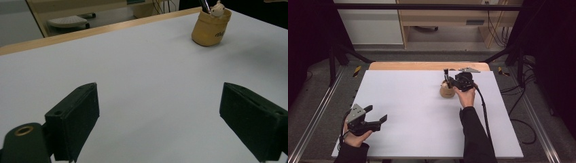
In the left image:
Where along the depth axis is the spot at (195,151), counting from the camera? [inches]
about 7.5 inches
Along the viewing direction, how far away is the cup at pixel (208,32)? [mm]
about 358 millimeters
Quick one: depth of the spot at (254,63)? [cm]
about 33.6 centimeters
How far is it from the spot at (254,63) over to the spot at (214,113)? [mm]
about 198 millimeters
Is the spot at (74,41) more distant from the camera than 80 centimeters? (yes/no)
no
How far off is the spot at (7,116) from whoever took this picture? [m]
about 0.220 meters
